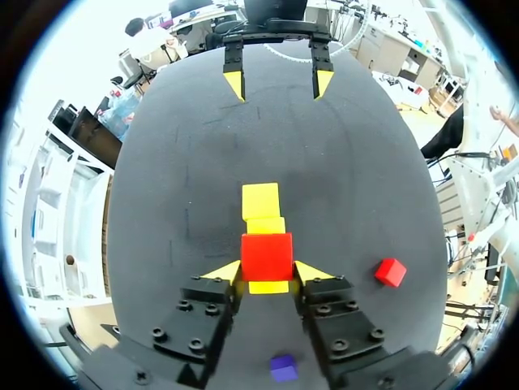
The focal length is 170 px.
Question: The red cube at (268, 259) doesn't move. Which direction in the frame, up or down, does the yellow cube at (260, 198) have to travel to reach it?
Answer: down

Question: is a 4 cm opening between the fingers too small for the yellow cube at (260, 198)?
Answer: no

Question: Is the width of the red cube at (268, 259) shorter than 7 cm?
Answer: yes

